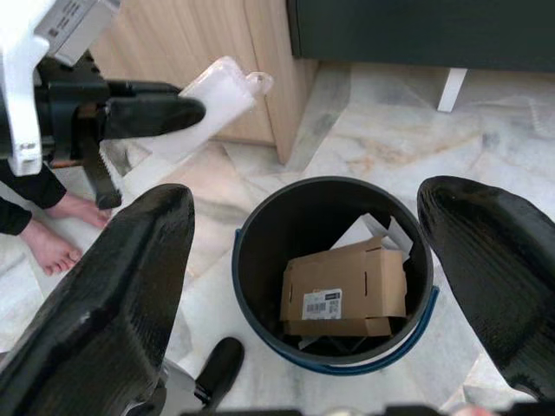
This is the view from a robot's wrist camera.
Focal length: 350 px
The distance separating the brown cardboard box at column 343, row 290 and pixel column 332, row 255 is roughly 78 millimeters.
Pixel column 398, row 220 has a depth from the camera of 565 millimeters.
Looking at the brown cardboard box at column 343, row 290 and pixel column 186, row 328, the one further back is pixel column 186, row 328.
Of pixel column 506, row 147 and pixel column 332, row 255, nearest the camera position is pixel column 332, row 255.
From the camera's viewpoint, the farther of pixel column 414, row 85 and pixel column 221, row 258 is pixel column 414, row 85.
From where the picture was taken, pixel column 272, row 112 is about 793 millimeters away.
